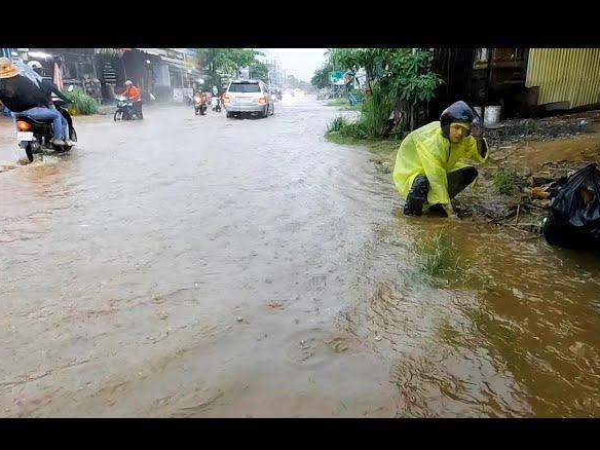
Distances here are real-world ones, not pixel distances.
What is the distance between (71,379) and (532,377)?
209cm

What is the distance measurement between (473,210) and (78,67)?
70.4 feet

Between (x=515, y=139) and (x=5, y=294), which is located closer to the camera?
(x=5, y=294)

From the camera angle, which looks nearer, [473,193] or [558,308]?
[558,308]

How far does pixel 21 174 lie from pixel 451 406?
6.70m

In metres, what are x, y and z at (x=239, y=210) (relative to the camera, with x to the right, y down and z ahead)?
(-0.64, -0.16, 4.94)

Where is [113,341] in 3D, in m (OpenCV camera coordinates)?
(-0.96, 0.60, 2.38)

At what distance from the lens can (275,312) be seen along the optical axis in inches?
106

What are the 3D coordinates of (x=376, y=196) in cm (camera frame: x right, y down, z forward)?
(91, -34, 547)

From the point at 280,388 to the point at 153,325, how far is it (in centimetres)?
92

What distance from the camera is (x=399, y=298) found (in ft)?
9.42

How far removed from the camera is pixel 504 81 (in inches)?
403

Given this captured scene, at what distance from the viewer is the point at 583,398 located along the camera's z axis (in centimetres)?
193

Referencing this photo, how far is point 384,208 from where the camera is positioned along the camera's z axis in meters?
4.97

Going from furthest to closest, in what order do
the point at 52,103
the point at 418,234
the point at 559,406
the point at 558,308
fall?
the point at 52,103, the point at 418,234, the point at 558,308, the point at 559,406

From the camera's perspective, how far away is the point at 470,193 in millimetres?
5375

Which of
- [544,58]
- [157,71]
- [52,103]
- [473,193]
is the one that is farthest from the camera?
[157,71]

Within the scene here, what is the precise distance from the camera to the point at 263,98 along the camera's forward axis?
18.1 m

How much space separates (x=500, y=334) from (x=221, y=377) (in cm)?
147

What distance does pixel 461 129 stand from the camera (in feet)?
13.5

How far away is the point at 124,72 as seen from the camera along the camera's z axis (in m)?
24.7

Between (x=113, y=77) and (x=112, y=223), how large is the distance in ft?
72.0
